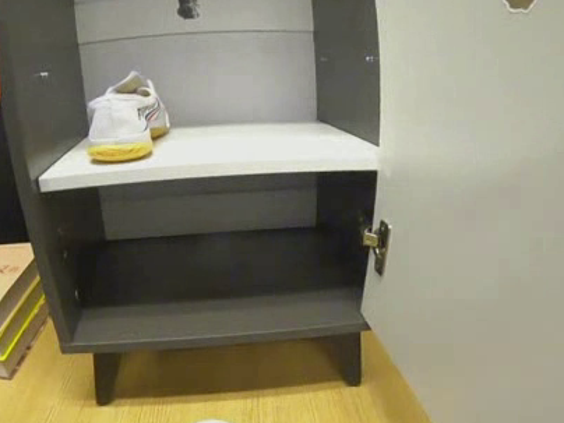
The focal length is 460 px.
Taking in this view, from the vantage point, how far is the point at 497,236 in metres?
0.270

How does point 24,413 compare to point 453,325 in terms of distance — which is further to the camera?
point 24,413

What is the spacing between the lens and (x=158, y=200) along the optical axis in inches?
26.94

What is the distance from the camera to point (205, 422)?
0.419 meters

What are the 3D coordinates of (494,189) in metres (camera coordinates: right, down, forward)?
(0.137, -0.021, 0.271)

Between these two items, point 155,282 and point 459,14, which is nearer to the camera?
point 459,14

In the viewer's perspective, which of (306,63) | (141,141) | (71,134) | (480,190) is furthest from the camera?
(306,63)

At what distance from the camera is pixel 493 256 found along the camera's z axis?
0.276 m

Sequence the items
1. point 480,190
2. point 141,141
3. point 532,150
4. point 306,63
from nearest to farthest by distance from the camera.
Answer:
point 532,150, point 480,190, point 141,141, point 306,63

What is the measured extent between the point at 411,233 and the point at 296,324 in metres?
0.177

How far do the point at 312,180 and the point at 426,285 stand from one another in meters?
0.393

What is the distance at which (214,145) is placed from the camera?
47.0 centimetres

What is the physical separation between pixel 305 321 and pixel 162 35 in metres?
0.481

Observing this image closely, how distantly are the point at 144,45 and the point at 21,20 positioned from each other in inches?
10.48

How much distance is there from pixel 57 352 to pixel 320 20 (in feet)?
2.198

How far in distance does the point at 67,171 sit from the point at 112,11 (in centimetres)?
34.4

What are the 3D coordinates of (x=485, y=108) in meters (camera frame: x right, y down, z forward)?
(0.133, -0.079, 0.269)

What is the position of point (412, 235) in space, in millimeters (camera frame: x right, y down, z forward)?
(113, 20, 385)

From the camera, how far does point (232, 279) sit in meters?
0.574

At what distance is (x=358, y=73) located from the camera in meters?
0.496

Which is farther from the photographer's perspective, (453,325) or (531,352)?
(453,325)

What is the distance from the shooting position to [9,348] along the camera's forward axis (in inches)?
20.41

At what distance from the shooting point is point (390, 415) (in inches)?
18.94
